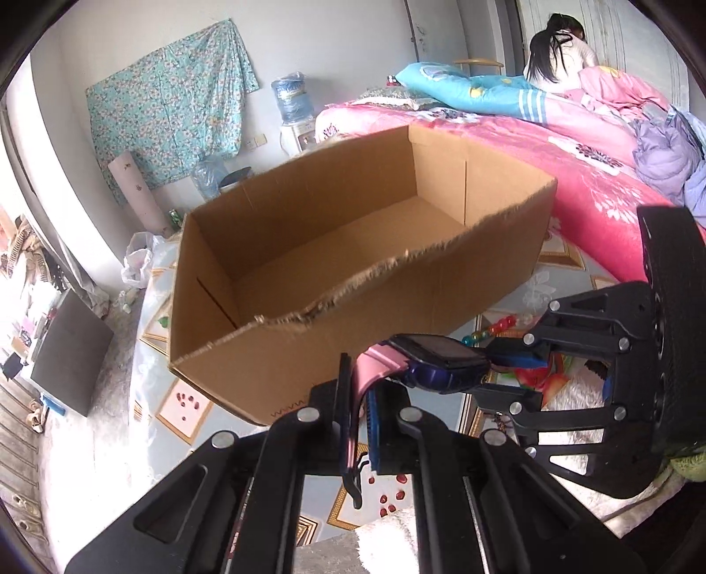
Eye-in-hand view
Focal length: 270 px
Question: Determine the distance from point <356, 179> to the open cardboard box at <335, 247>.
Answer: I'd say 0.093 m.

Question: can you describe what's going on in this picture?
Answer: a black gripper is holding a watch next to an empty, open cardboard box. behind it there's a bed with bright bedding and a dark-haired person facing away. a floral cloth hangs on the pale wall near a big water bottle.

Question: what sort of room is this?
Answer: it looks like a bedroom in someone's home.

Question: From the camera's viewpoint, is point <356, 179> closer in than point <565, 319>? Write 1 for yes and 0 for no.
Answer: 0

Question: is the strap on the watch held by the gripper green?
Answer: no, it's pink

Question: What's the camera's distance to point <337, 386>?
Answer: About 0.093 m from the camera.

Question: Is the patterned tablecloth at <185, 406> set back farther from the camera than the pink bed at <551, 146>? Write 1 for yes and 0 for no.
Answer: 0

